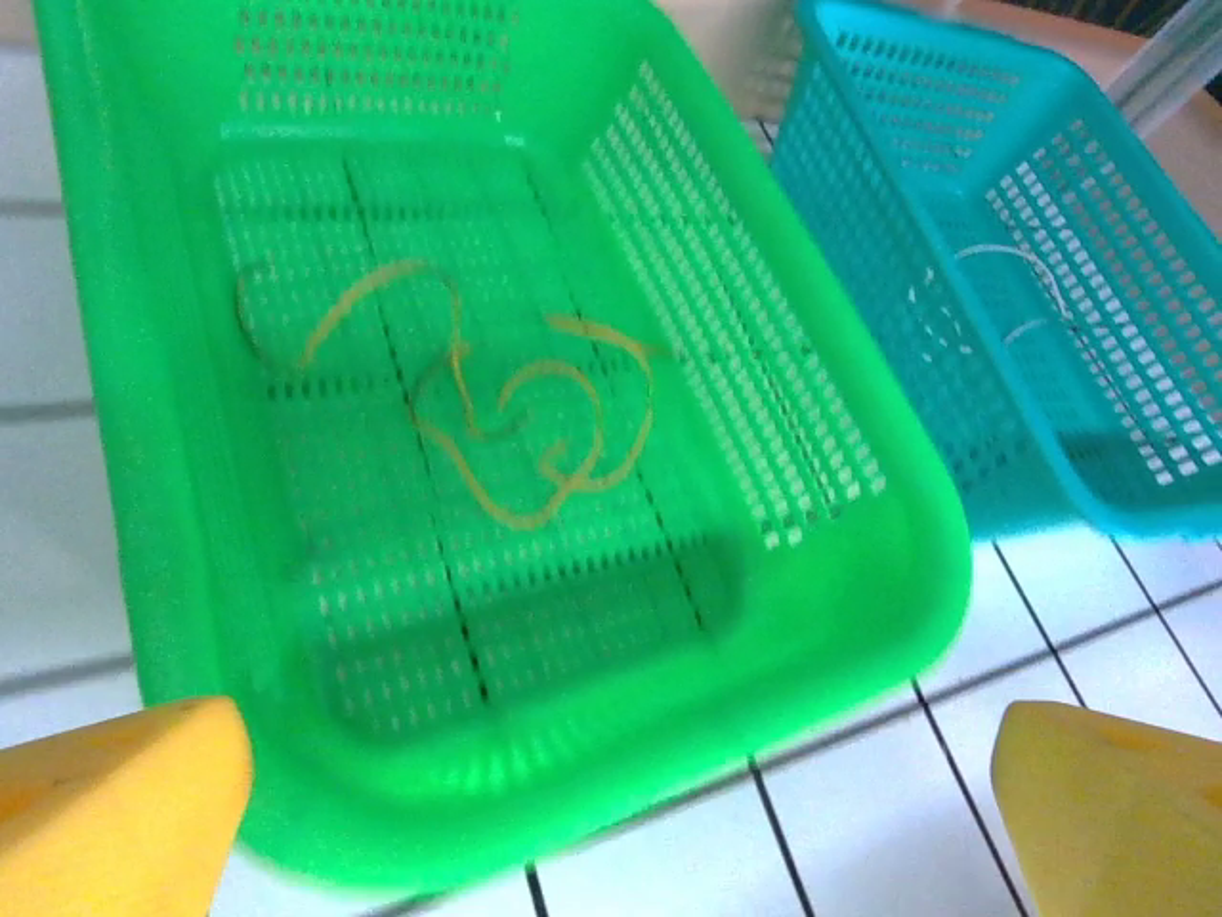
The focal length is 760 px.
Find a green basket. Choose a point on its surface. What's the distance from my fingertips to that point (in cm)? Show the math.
Where the fingertips would meet: pixel (618, 738), depth ≈ 9.4 cm
Green basket: pixel (468, 688), depth ≈ 27.9 cm
Forward = object depth - fingertip depth = 27.9 - 9.4 = 18.5 cm
Right of the fingertips ≈ -5.3 cm
Down from the fingertips ≈ 4.9 cm
Total distance = √(forward² + right² + down²) = √(18.5² + (-5.3)² + 4.9²) = 19.9 cm
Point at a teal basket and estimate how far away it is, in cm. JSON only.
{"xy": [1028, 167], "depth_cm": 55.1}
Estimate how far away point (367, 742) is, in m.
0.258
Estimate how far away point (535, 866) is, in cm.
26.1
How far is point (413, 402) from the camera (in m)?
0.328
